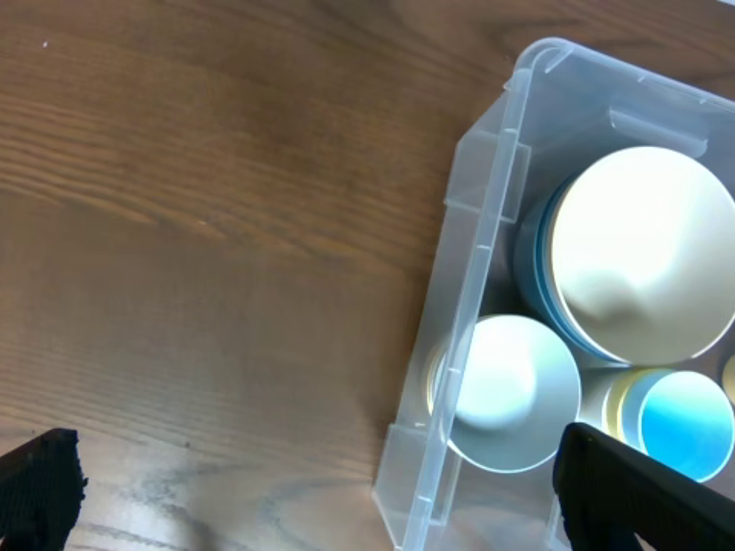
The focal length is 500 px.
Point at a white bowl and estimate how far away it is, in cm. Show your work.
Position in the image: (646, 234)
Endpoints: (645, 365), (651, 147)
Apparent span = √((651 - 645)² + (365 - 147)²) = 218 px
Physical span ≈ 16.7 cm
Depth = focal length × physical span / apparent span = 500 × 16.7 / 218 = 38.3 cm
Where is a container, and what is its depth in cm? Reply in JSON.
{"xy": [585, 106], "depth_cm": 38.8}
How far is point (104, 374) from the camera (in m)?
0.406
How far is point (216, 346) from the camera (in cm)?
42.2
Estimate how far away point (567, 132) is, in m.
0.425
